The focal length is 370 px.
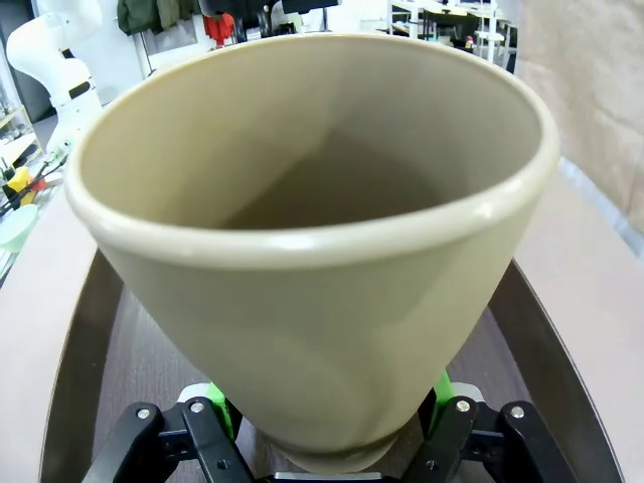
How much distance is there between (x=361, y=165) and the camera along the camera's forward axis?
112mm

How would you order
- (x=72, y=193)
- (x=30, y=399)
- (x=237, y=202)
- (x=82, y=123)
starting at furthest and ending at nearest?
1. (x=82, y=123)
2. (x=30, y=399)
3. (x=237, y=202)
4. (x=72, y=193)

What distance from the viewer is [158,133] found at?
0.271 ft

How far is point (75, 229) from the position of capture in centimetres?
31.6

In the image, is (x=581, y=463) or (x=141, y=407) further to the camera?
(x=581, y=463)

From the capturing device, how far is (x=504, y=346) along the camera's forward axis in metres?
0.188

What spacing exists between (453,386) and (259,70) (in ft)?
0.367

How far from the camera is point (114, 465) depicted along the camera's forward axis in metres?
0.066

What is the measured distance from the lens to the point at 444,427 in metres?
0.083

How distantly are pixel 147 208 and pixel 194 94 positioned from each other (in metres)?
0.034

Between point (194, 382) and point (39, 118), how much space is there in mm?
5587

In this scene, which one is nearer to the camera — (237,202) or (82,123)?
(237,202)

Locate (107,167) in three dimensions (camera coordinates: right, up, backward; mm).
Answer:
(-46, 17, -66)

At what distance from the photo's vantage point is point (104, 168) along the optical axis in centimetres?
6.5

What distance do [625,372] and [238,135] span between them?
9.74 inches

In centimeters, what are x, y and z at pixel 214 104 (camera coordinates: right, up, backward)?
(-3.1, 4.1, -9.3)

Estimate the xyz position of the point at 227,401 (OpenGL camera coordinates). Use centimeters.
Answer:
(-3.0, -4.7, -10.3)

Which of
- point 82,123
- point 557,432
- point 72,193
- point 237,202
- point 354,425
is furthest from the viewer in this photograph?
point 82,123

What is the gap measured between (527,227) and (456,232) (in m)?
0.267

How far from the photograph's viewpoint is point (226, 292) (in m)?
0.042

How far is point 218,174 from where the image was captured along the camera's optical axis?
4.07 inches

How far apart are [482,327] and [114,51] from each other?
14.294 ft

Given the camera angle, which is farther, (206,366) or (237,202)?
(237,202)
